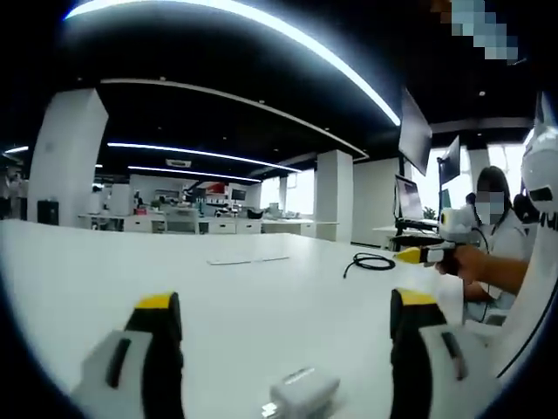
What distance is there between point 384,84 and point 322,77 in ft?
3.150

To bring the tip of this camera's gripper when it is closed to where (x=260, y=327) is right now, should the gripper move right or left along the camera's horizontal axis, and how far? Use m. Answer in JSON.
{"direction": "left", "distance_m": 0.030}

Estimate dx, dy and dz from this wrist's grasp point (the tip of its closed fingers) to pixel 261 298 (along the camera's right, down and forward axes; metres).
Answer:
(-0.038, 0.120, 0.195)

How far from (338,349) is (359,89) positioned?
3.251 metres

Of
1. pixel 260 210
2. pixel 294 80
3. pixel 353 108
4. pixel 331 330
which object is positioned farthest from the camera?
pixel 260 210

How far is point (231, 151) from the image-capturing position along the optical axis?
5086 mm

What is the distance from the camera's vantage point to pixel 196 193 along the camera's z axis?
5982mm

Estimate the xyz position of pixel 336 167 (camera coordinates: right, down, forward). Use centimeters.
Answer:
(144.0, -112.1, 470.1)

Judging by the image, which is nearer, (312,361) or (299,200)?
(312,361)

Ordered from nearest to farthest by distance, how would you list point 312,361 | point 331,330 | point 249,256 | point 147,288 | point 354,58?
point 312,361, point 331,330, point 147,288, point 249,256, point 354,58

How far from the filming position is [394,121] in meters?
2.602

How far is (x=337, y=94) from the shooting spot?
257.7 centimetres

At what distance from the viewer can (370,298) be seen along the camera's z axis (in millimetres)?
311

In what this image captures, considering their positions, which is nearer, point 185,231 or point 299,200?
point 185,231

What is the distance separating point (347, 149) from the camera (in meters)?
4.876

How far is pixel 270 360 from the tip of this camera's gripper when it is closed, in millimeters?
122

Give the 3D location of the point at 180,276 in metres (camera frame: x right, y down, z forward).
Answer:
(-0.248, 0.162, 0.374)

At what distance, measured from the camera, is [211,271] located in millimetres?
440

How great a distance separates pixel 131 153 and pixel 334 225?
6.538 meters

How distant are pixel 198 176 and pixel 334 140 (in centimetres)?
480.4

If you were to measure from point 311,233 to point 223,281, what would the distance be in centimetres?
331.7

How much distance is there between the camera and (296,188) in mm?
6493

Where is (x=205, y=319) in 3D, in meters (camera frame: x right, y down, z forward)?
(-0.116, 0.165, 0.219)

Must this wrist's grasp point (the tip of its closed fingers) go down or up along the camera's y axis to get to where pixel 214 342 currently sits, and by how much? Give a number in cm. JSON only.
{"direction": "down", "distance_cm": 11.5}

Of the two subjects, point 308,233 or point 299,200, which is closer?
point 308,233

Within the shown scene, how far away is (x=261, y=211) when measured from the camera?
147.51 inches

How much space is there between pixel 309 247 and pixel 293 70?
244.7 centimetres
